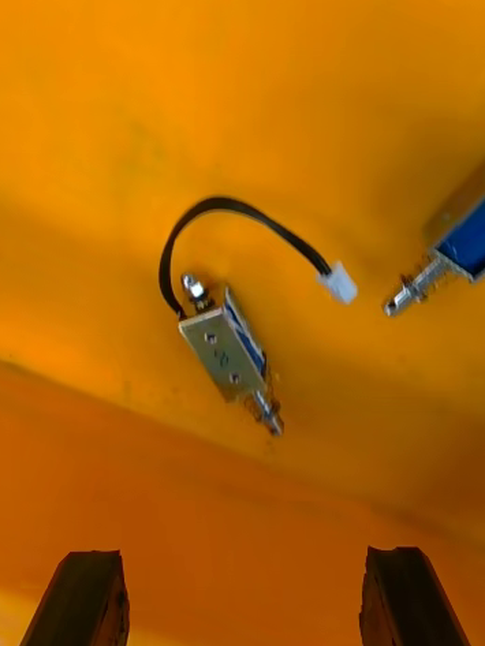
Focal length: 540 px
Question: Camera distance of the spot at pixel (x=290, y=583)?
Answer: 16.3cm

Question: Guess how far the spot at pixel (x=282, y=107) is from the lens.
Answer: 12.4cm

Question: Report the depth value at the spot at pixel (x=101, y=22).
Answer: 11.5cm

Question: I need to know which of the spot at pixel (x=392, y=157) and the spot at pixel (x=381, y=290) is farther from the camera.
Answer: The spot at pixel (x=381, y=290)

